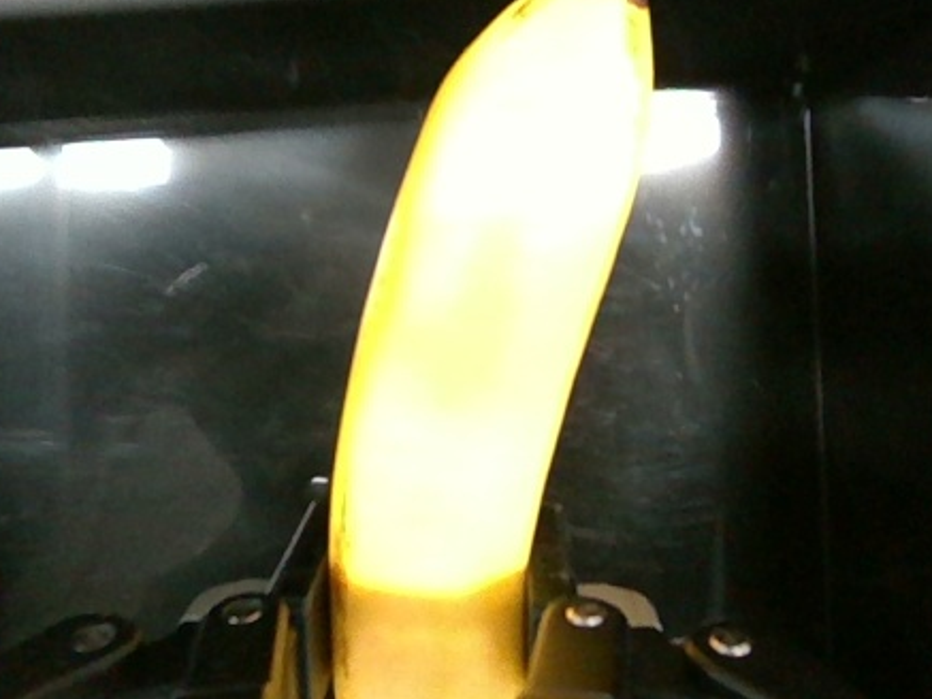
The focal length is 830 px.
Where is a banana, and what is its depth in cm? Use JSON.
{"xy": [519, 182], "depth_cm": 12.1}
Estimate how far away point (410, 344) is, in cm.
12.4
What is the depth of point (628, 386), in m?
0.243
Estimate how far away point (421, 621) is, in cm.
12.9
